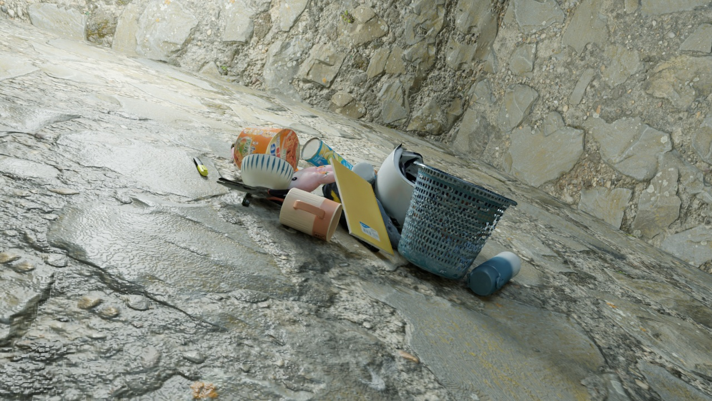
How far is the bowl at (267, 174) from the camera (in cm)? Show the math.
Opposite edges: (240, 167), (293, 175)
Real size across the line of sight ≈ 11.7 cm
Size in pixels = √((293 - 240)² + (175 - 167)²) = 54 px
Focal length ≈ 510 px
Depth = focal length × real size / size in pixels = 510 × 11.7 / 54 = 110.5 cm
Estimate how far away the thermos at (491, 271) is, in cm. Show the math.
Opposite edges: (470, 289), (518, 256)
Real size across the line of sight ≈ 12.6 cm
Size in pixels = √((518 - 470)² + (289 - 256)²) = 58 px
Depth = focal length × real size / size in pixels = 510 × 12.6 / 58 = 110.8 cm
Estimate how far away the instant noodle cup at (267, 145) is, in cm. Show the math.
Opposite edges: (232, 146), (300, 150)
Real size across the line of sight ≈ 17.1 cm
Size in pixels = √((300 - 232)² + (150 - 146)²) = 68 px
Depth = focal length × real size / size in pixels = 510 × 17.1 / 68 = 128.2 cm
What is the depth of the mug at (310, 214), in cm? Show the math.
Opposite edges: (282, 203), (338, 224)
Real size across the line of sight ≈ 11.9 cm
Size in pixels = √((338 - 282)² + (224 - 203)²) = 60 px
Depth = focal length × real size / size in pixels = 510 × 11.9 / 60 = 101.2 cm
